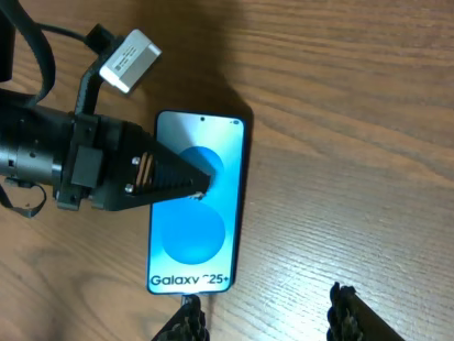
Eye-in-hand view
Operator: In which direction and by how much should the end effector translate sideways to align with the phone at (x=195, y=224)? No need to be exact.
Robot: 5 cm to the left.
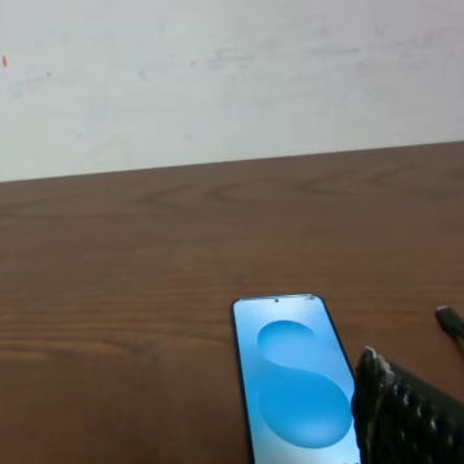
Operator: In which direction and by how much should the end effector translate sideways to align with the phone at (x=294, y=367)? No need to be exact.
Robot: 8 cm to the right.
